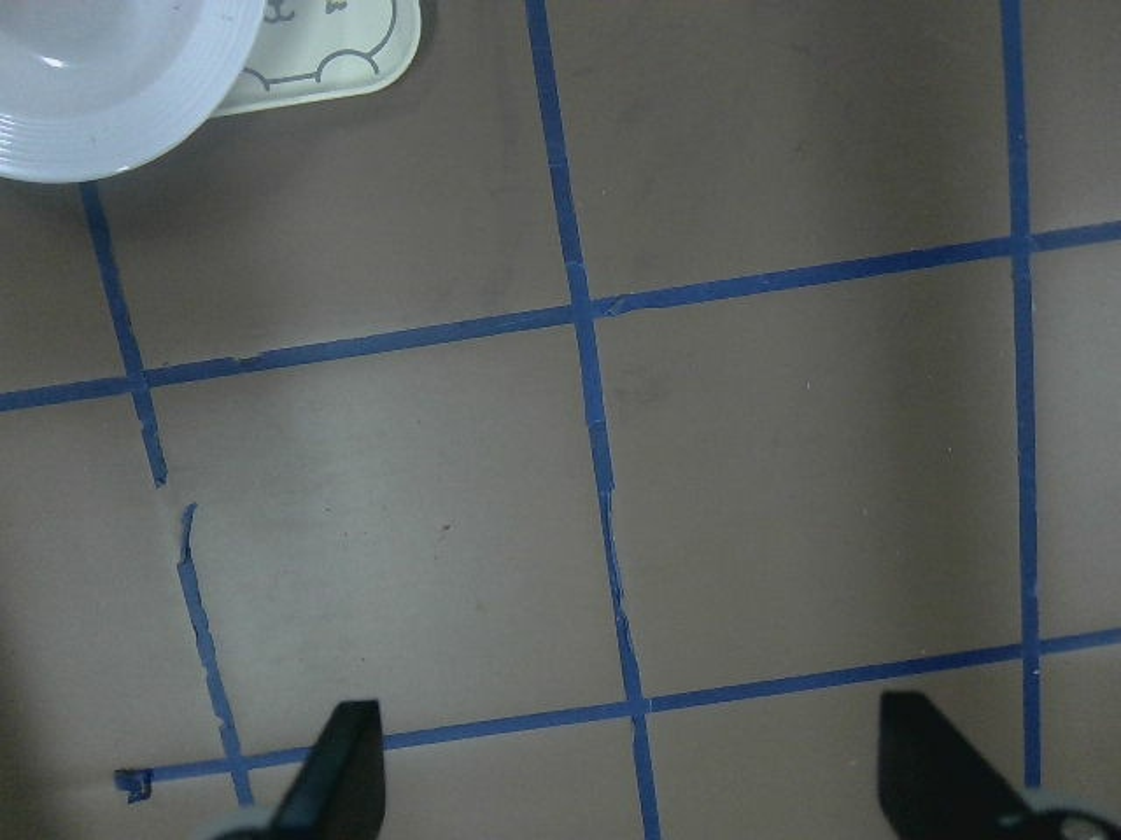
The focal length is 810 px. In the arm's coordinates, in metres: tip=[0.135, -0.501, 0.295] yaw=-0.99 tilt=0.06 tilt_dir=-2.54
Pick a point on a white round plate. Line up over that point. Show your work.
White round plate: at (107, 79)
Going straight down, the gripper lands at: (586, 445)
Offset right in the picture ≈ -0.240 m
Offset up in the picture ≈ 0.197 m
Picture right, in the arm's axes = (cos(yaw), sin(yaw)) = (cos(-0.99), sin(-0.99)) = (0.549, -0.836)
Picture up, in the arm's axes = (-sin(yaw), cos(yaw)) = (0.836, 0.549)
Move = offset right × picture right + offset up × picture up = -0.240 × (0.549, -0.836) + 0.197 × (0.836, 0.549) = (0.033, 0.309) m
New position = tip + move = (0.135, -0.501) + (0.033, 0.309) = (0.168, -0.192) m
Length of the move = √(0.033² + 0.309²) = 0.311 m
Already lined up (within 0.02 m)? 0.311 ≥ 0.02, so no
